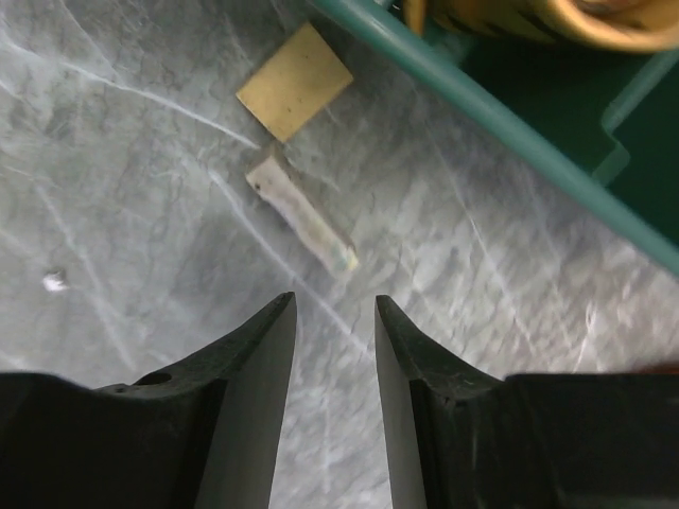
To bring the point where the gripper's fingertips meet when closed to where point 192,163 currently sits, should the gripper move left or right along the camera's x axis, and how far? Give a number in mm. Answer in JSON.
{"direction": "left", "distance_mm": 52}

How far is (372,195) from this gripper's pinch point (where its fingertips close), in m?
0.05

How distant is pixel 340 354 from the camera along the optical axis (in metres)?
0.21

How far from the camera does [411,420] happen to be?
0.214 ft

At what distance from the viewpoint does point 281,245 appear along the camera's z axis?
0.577 ft

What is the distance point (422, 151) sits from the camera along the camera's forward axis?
16.4 centimetres

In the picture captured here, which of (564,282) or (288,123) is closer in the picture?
(288,123)

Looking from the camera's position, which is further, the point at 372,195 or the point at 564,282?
the point at 564,282

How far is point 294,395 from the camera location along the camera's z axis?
8.74 inches

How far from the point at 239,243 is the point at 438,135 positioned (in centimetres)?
9.1

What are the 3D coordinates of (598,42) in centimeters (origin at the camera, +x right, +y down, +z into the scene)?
(5.3, -4.4, 8.7)

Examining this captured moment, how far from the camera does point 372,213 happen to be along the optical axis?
0.17 m

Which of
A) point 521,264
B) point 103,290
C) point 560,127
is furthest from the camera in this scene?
point 521,264

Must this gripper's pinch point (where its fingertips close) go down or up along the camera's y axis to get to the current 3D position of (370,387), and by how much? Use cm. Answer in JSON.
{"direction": "down", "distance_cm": 5.6}

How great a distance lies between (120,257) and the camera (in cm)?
16.8

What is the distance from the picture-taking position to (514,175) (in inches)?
6.92

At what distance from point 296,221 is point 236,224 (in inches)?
1.26

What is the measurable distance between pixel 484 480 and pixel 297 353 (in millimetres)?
173

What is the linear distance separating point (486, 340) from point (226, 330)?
135 millimetres

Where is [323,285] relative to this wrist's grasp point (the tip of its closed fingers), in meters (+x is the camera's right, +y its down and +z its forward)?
(-0.006, -0.003, 0.040)

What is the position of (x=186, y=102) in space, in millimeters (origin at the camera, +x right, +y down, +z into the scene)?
(-55, -52, 142)

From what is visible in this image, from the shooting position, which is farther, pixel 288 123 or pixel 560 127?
pixel 288 123

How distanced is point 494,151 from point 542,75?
0.167 ft

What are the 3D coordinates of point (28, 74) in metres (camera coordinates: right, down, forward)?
(-0.102, -0.057, 0.132)

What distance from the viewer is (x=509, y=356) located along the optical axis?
0.764 ft

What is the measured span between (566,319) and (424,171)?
12.5cm

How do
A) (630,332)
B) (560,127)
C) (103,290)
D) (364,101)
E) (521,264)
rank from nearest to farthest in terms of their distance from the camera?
(560,127) < (364,101) < (103,290) < (521,264) < (630,332)
